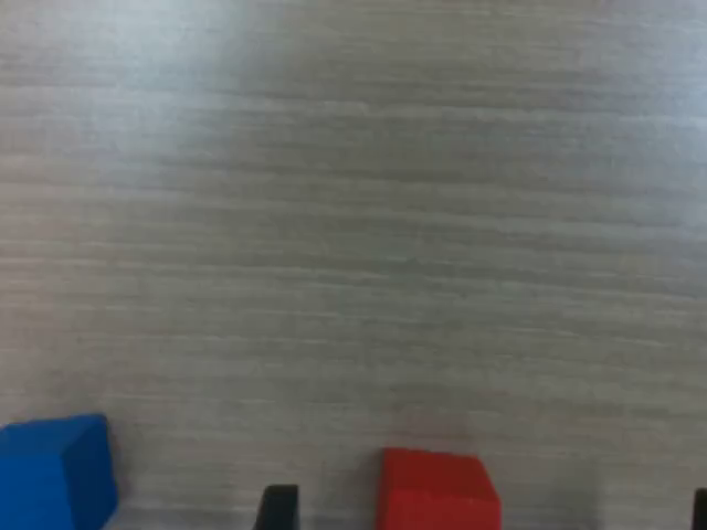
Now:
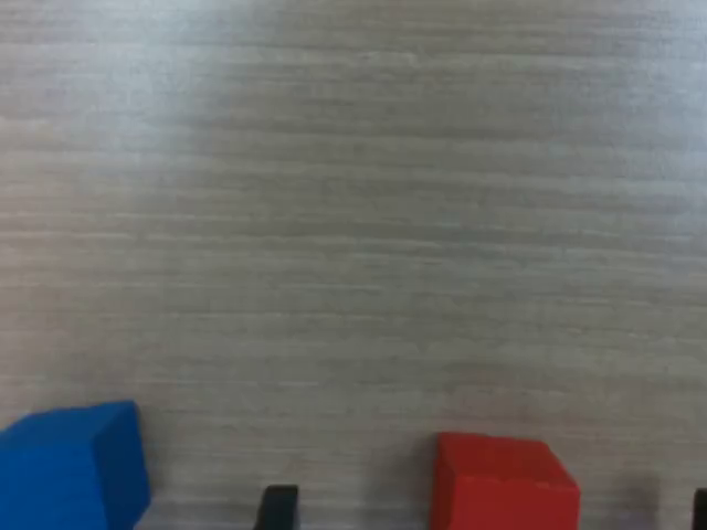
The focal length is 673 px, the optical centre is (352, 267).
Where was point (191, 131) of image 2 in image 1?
[161, 169]
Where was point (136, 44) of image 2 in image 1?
[112, 89]
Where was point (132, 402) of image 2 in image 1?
[102, 415]
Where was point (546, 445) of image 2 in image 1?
[480, 461]
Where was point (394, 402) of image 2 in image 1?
[344, 419]
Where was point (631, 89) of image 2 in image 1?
[562, 140]
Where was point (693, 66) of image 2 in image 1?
[619, 120]
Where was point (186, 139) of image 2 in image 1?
[156, 176]
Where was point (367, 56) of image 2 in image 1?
[323, 105]
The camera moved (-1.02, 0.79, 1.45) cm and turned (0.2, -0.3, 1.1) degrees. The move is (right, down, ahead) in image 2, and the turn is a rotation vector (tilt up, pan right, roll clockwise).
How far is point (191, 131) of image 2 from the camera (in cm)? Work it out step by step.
In image 1: (161, 169)
Lens distortion: small
Corrected for the turn = (161, 169) rotated by (-0.2, 0.3, -1.1) degrees = (163, 175)
Disparity in y = 175 - 131 = 44 px
Pixels from centre = 175 - 267 = -92 px
Depth = (focal length * move down - pixels from centre * move ahead) / disparity = (673 * 0.79 - (-92) * 1.45) / 44 = (531.67 - (-133.4)) / 44 = 665.07 / 44 = 15.1 cm
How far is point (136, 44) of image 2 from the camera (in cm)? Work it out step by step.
In image 1: (112, 89)
Lens distortion: small
Corrected for the turn = (112, 89) rotated by (-0.2, 0.3, -1.1) degrees = (113, 96)
Disparity in y = 96 - 44 = 52 px
Pixels from centre = 96 - 267 = -171 px
Depth = (focal length * move down - pixels from centre * move ahead) / disparity = (673 * 0.79 - (-171) * 1.45) / 52 = (531.67 - (-247.95)) / 52 = 779.62 / 52 = 15.0 cm
